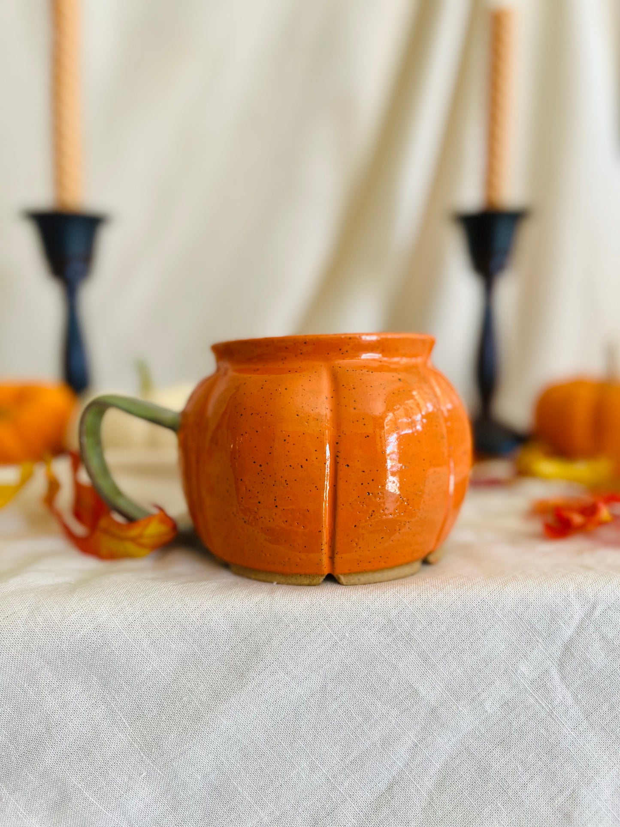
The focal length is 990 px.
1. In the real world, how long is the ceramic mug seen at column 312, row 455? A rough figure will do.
About 0.13 m.
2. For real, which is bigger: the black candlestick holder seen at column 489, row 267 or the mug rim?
That's the black candlestick holder.
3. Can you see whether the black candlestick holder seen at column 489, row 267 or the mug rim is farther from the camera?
My answer is the black candlestick holder.
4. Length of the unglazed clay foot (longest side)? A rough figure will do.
It comes to about 0.07 m.
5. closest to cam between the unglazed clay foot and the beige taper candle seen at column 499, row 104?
Pretty sure it's the unglazed clay foot.
